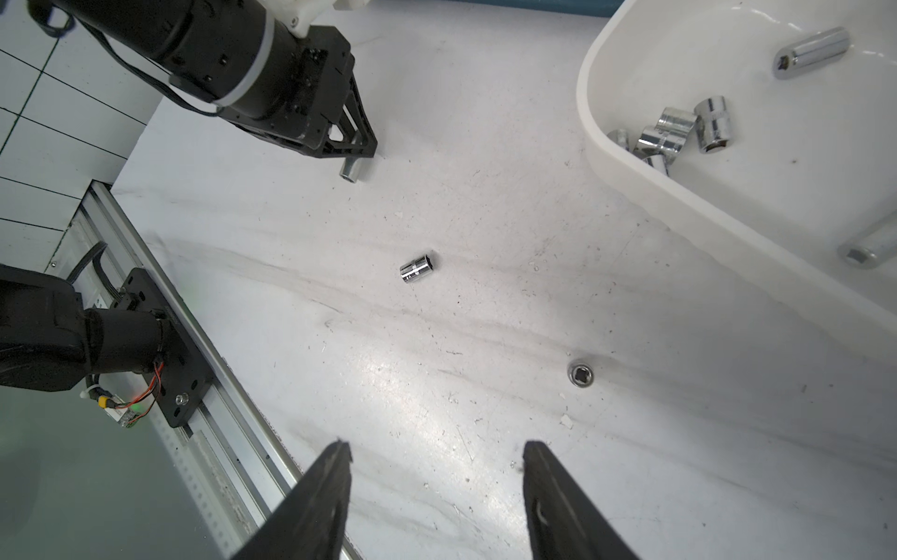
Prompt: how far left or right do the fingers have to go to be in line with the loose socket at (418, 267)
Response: Left: 1.9 cm.

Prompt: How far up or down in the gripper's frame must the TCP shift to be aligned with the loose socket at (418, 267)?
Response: Down: 2.4 cm.

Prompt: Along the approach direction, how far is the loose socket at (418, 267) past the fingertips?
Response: 18.5 cm.

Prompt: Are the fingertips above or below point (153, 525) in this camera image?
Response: Above.

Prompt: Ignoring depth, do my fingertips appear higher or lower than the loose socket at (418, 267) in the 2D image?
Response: Lower.

